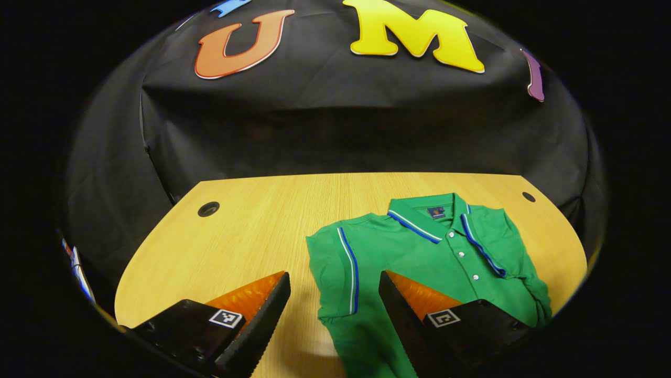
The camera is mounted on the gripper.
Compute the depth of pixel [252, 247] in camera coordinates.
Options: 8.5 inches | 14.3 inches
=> 8.5 inches
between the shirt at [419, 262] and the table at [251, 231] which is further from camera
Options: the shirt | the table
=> the table
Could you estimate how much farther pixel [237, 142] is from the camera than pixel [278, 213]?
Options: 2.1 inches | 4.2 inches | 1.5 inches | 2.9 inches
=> 2.9 inches
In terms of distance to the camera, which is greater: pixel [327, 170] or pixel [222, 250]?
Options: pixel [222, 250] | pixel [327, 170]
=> pixel [327, 170]
